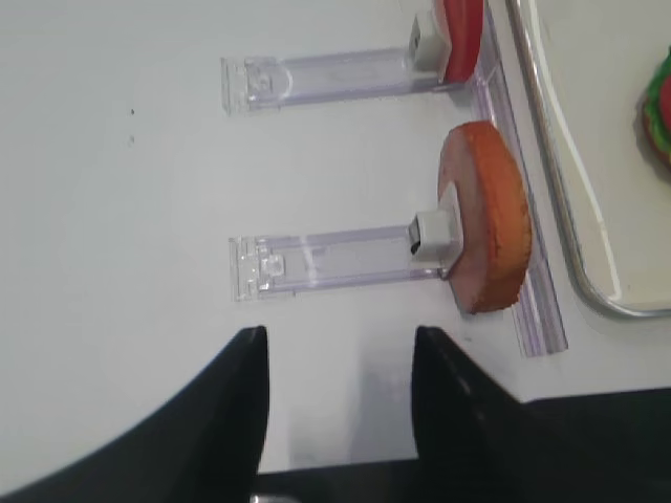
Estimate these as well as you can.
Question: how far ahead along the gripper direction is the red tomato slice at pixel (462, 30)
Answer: 0.205 meters.

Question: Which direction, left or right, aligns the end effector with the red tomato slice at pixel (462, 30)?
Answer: Right.

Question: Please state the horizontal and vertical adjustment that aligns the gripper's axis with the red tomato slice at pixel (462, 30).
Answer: Right: 0.071 meters, up: 0.068 meters.

